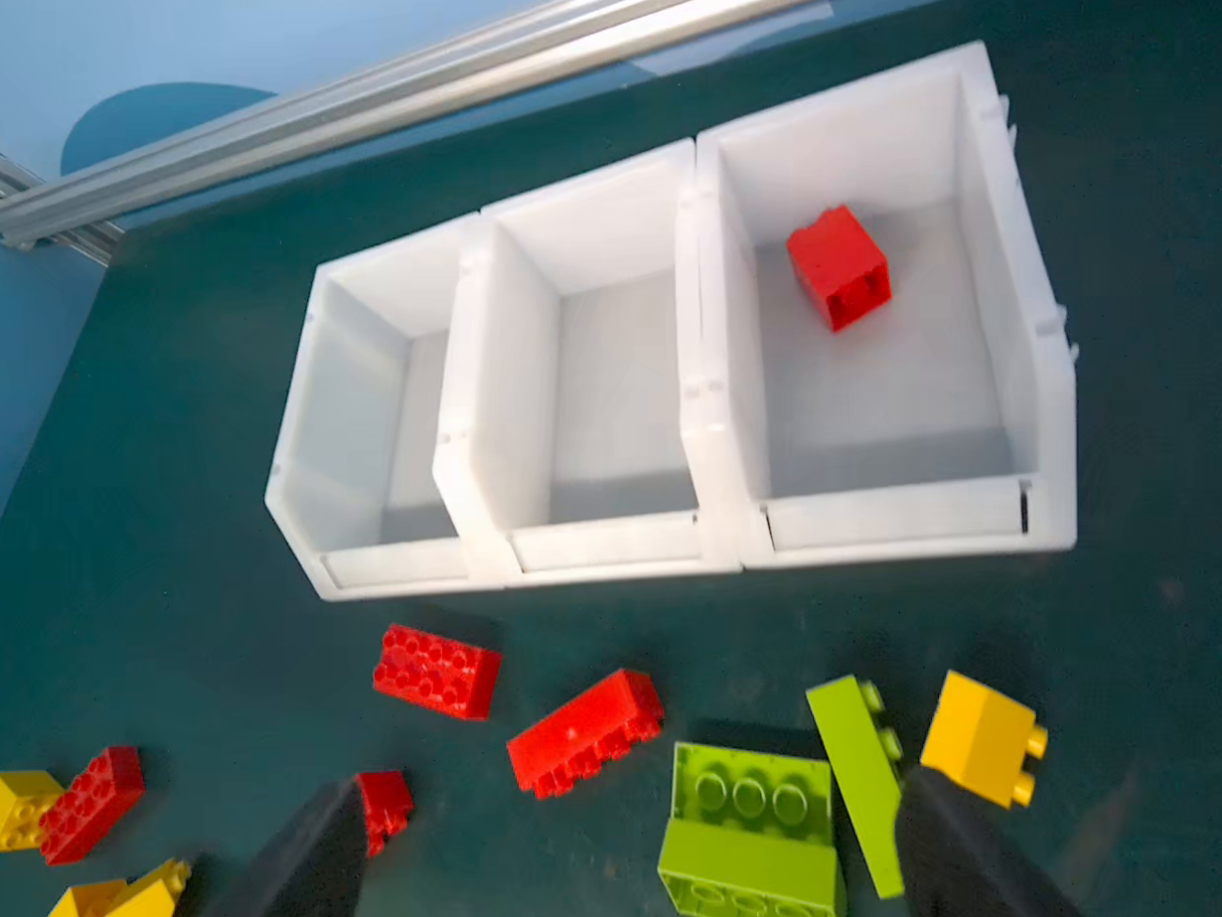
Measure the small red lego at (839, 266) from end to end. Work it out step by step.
True span ≈ 4.9 cm
Edge pixels: (811, 223), (870, 313)
Span in pixels = √((870 − 811)² + (313 − 223)²) = 108 px
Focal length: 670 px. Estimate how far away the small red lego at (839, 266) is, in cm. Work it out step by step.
Depth = focal length × true span / span in pixels = 670 × 4.9 / 108 = 30.4 cm
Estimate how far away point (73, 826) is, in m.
0.417
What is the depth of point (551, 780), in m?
0.299
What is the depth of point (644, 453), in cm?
35.5
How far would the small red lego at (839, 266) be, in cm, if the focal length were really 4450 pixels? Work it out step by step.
Depth = focal length × true span / span in pixels = 4450 × 4.9 / 108 = 201.9 cm
